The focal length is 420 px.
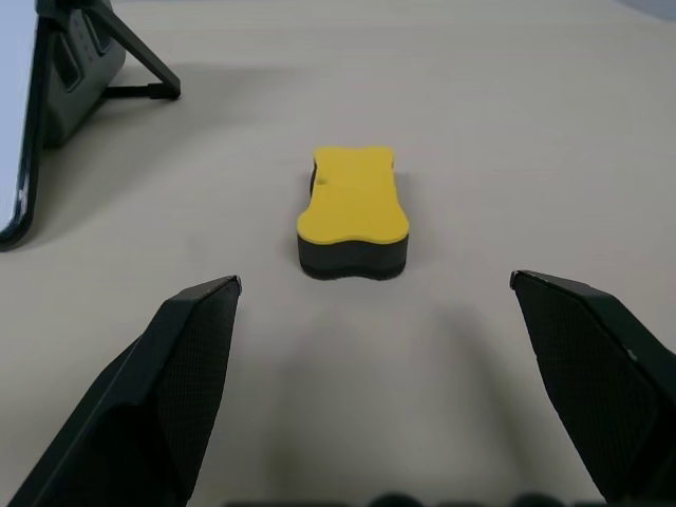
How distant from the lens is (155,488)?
2.53 inches

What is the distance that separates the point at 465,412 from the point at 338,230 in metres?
0.065

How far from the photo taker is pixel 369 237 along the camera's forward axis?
0.134m

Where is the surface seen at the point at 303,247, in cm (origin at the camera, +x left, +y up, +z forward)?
(1.0, 0.2, 13.8)

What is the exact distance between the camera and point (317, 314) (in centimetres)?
13.5

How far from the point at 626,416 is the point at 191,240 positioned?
0.466ft

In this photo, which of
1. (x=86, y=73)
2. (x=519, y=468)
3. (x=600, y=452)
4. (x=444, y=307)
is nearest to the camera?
(x=600, y=452)

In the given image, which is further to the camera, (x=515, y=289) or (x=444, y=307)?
(x=444, y=307)

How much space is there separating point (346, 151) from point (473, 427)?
0.112 m

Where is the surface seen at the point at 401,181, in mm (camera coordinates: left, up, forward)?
(-31, 32, 185)

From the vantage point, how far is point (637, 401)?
62 millimetres

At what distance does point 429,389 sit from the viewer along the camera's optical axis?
114mm

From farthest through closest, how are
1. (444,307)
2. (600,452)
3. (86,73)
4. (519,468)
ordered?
1. (86,73)
2. (444,307)
3. (519,468)
4. (600,452)

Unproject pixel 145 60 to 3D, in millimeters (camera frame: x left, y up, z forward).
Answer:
(96, 98, 210)

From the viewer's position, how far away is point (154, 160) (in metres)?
0.199

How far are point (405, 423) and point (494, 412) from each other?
24 mm

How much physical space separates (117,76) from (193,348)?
25.4 centimetres

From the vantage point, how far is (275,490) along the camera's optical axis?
0.094 m

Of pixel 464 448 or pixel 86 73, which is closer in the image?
pixel 464 448

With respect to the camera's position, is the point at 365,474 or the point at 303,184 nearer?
the point at 365,474

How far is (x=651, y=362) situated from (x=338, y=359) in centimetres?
7.7

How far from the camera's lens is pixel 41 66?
0.535 ft

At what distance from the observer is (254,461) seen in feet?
0.318
